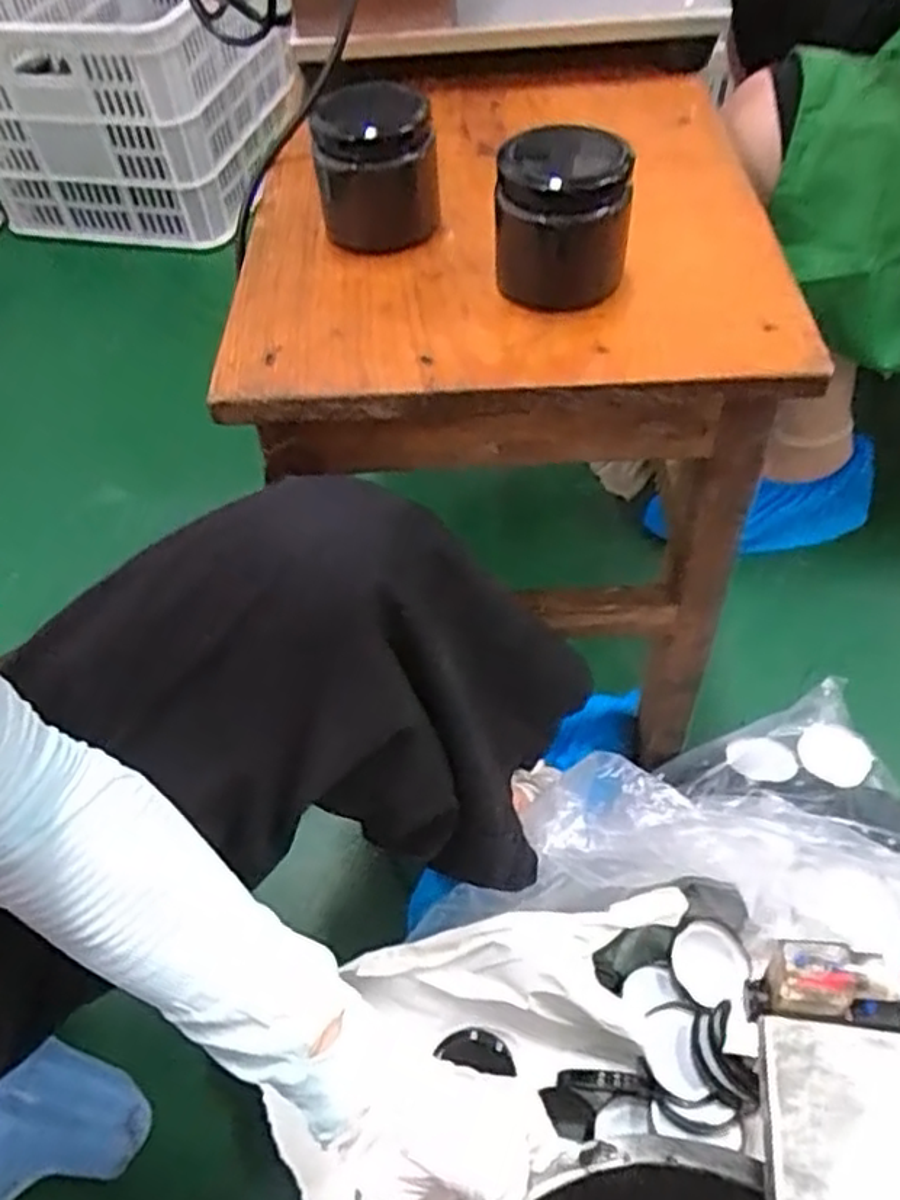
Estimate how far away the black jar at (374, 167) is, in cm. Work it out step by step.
Edges: (375, 80), (374, 254)
Real size ≈ 9.7 cm
Apparent size = √((375 − 374)² + (254 − 80)²) = 174 px
Focal length ≈ 850 px
Distance from the camera = focal length × real size / apparent size = 850 × 9.7 / 174 = 47.4 cm
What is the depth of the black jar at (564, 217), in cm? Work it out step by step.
Edges: (561, 124), (561, 312)
Real size ≈ 9.6 cm
Apparent size = 312 − 124 = 188 px
Distance from the camera = focal length × real size / apparent size = 850 × 9.6 / 188 = 43.4 cm
